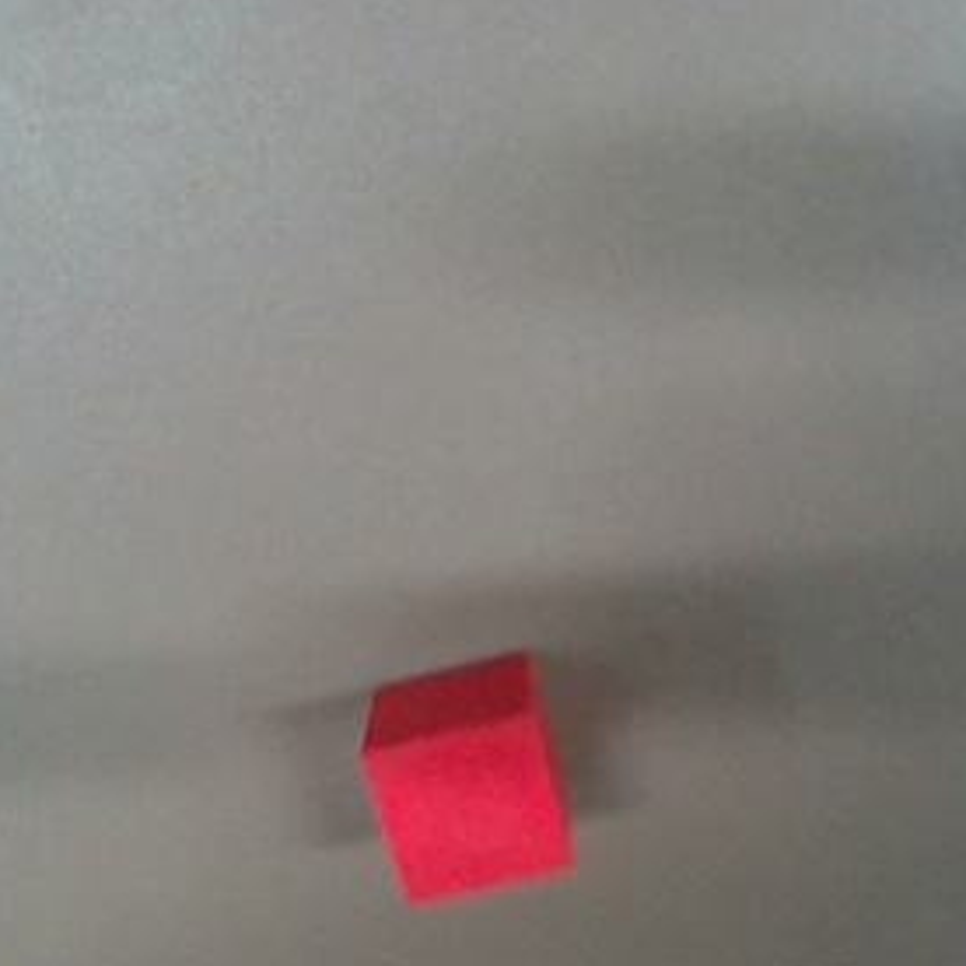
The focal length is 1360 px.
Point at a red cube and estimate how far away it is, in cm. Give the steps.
Pixel: (460, 771)
Endpoints: (436, 672), (490, 886)
Span in the image = √((490 − 436)² + (886 − 672)²) = 221 px
Physical span ≈ 4.4 cm
Distance from the camera = focal length × physical span ÷ span in the image = 1360 × 4.4 ÷ 221 = 27.1 cm
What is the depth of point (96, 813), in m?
0.297
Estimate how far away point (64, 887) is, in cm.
30.3
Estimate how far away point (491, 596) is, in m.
0.282
